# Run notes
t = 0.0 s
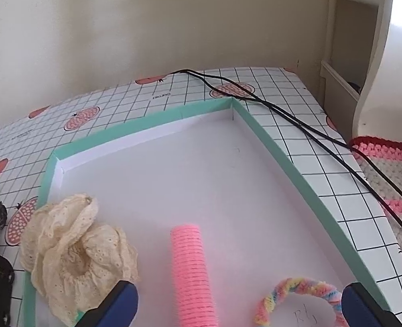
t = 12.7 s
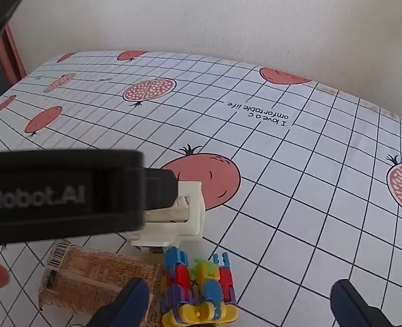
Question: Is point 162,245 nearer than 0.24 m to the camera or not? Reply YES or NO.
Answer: YES.

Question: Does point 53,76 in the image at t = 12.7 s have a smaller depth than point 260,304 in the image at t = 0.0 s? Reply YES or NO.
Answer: NO.

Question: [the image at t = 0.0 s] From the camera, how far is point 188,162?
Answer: 0.250 m.

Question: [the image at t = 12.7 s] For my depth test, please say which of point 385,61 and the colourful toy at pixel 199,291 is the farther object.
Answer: Point 385,61.

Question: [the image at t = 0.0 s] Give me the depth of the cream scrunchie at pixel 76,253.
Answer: 0.162 m.

